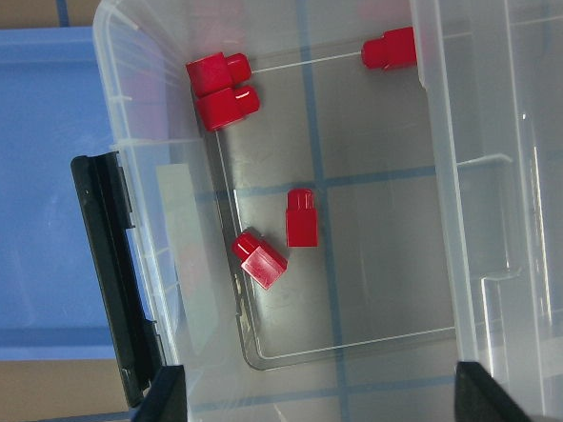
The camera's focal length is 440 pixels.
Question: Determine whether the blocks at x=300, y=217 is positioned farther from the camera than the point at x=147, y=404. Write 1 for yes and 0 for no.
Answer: 1

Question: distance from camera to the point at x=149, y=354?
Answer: 31.2 centimeters.

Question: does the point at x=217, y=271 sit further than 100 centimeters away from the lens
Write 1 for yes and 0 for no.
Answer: 0

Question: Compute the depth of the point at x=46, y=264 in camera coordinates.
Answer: Looks like 48.0 centimeters.

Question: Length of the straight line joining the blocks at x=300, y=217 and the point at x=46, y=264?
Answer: approx 28.3 centimeters

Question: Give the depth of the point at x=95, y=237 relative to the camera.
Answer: The point at x=95, y=237 sits about 28.6 centimeters away.

